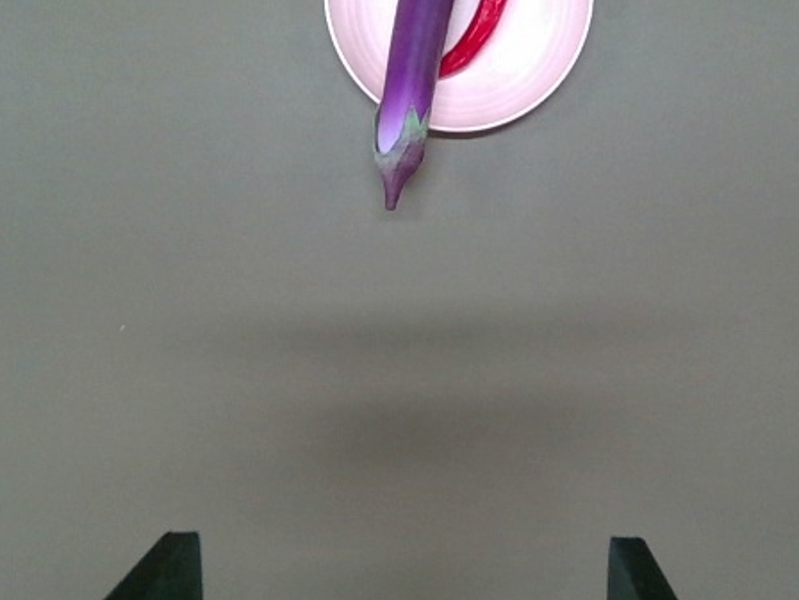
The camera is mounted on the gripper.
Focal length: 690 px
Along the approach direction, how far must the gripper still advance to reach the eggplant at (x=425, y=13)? about 339 mm
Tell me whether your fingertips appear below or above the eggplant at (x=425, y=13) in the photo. below
